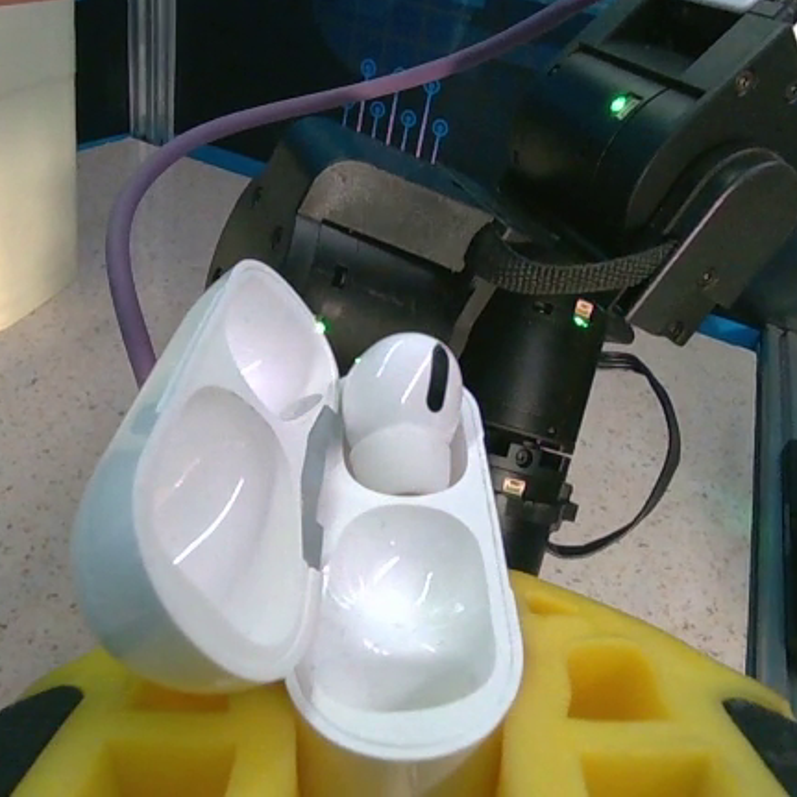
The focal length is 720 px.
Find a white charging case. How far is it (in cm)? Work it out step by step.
Position in the image: (239, 564)
Endpoints: (122, 422), (522, 661)
Size in the image = √((522 - 122)² + (661 - 422)²) = 466 px
Real size ≈ 3.9 cm
Distance = focal length × real size / size in the image = 720 × 3.9 / 466 = 6.0 cm
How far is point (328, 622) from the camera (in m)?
0.065
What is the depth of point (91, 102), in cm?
80.7
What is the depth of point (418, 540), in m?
0.074
